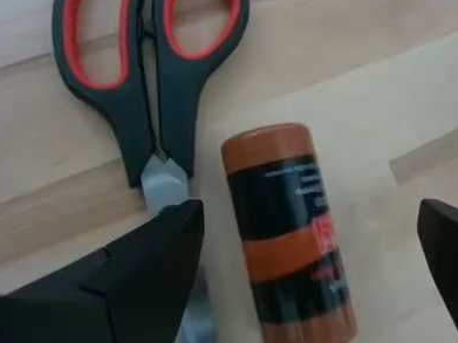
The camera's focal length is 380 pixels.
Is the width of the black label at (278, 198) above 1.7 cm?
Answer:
yes
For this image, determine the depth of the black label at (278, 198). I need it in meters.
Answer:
0.12 m
